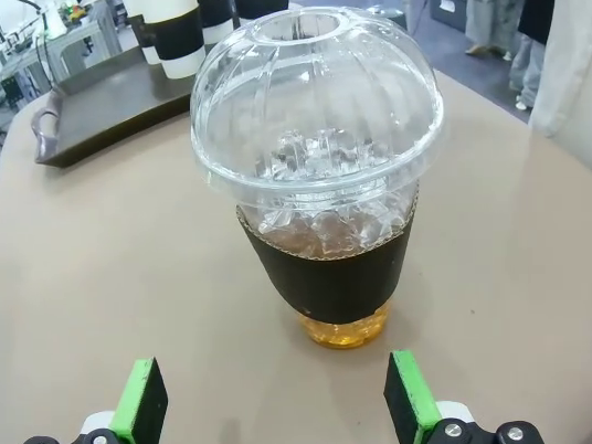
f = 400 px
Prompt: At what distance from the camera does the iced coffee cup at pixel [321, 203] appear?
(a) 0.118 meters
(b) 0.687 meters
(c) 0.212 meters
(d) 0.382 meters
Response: (a)

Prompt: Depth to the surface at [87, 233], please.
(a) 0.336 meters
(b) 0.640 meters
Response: (a)

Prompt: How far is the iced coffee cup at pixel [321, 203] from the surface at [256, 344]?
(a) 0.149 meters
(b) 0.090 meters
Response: (a)

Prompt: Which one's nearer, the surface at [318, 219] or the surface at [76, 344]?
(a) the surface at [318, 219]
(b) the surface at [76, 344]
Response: (a)

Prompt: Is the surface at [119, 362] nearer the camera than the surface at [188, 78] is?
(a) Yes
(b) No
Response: (a)

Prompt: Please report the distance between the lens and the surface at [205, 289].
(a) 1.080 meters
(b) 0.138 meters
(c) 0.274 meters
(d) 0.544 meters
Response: (c)

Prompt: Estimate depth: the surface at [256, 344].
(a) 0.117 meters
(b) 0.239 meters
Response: (b)

